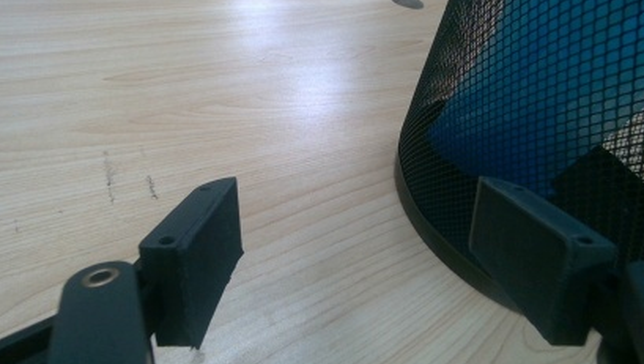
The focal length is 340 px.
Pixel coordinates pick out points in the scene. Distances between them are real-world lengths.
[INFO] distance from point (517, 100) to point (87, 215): 21.7 cm
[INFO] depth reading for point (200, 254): 7.3 cm
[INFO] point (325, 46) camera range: 34.6 cm
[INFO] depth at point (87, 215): 18.0 cm
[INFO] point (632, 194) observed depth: 12.5 cm
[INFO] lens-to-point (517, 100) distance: 14.4 cm
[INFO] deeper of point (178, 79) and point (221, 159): point (178, 79)
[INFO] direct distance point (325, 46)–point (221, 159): 18.8 cm
